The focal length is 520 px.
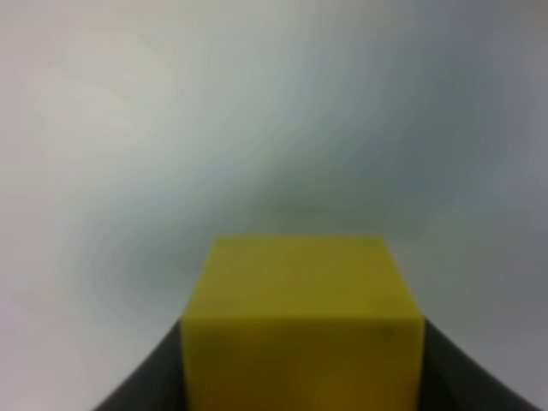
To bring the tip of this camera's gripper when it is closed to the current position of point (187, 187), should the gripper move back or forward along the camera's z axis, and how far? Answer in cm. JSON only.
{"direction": "forward", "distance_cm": 2.2}

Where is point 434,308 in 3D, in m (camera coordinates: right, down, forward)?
(0.049, 0.032, 0.162)

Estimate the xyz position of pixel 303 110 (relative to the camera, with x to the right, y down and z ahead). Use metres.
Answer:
(0.007, -0.025, 0.139)

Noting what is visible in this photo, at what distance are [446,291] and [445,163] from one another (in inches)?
1.59

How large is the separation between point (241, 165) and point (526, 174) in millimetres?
82

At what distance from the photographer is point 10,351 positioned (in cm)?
15.2

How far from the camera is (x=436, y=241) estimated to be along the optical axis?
156 mm

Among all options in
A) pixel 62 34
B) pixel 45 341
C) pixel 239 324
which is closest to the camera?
pixel 239 324

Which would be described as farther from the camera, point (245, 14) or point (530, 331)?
point (530, 331)

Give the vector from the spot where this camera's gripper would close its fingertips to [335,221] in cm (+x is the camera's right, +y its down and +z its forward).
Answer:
(1.5, -2.5, 3.1)

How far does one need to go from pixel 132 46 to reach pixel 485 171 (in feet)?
0.337

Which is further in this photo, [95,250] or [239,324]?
[95,250]

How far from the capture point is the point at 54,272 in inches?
5.82

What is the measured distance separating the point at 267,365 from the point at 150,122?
2.80 inches

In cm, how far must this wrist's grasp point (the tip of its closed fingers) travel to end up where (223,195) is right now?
4.4

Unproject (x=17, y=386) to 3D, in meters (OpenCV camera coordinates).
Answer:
(-0.077, 0.054, 0.156)

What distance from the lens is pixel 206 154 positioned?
0.458 ft

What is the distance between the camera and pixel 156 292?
0.153 meters

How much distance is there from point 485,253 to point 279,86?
80 mm

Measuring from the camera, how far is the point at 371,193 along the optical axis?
0.150 meters

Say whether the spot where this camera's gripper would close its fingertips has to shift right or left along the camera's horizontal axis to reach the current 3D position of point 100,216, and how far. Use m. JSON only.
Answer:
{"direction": "left", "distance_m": 0.051}

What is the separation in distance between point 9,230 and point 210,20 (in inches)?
3.04

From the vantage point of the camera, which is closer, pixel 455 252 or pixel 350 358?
pixel 350 358

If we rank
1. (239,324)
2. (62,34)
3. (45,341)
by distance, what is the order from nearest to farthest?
1. (239,324)
2. (62,34)
3. (45,341)

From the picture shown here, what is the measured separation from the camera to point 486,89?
14.1cm

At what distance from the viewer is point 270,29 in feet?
0.443

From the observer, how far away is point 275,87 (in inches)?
5.39
